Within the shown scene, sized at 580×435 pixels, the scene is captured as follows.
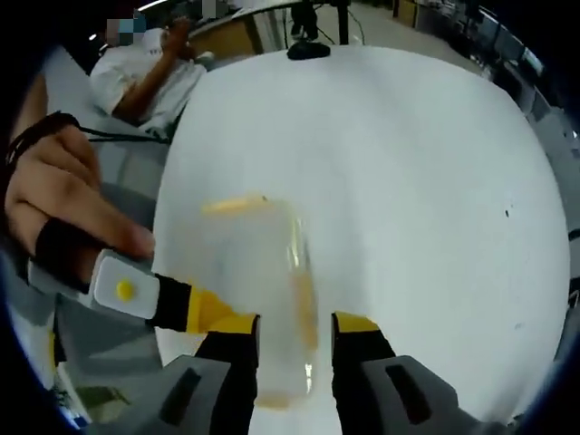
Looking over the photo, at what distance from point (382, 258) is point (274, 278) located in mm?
123

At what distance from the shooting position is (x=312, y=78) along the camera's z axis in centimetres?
29.1

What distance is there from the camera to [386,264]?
0.624ft

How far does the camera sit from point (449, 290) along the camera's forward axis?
0.166 meters

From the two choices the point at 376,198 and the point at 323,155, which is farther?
the point at 323,155

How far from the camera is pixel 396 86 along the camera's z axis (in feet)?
0.859

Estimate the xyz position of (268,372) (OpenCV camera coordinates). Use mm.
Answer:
(-28, 179, 176)

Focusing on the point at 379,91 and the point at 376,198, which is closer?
the point at 376,198

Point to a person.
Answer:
(149, 77)

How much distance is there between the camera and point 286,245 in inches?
8.41

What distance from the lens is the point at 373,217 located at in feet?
0.676

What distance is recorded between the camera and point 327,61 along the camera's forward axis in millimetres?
308

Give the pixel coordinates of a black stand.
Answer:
[310, 47]

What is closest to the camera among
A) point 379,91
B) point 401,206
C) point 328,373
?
point 328,373

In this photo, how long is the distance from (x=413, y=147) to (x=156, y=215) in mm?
413

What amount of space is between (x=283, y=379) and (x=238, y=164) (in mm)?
287

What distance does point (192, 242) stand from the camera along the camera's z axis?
0.234m

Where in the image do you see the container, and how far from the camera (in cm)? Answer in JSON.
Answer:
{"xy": [258, 290], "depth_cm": 20.5}

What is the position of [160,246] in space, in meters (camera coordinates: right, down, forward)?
(-0.201, 0.035, 0.242)

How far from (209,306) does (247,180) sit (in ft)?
0.617
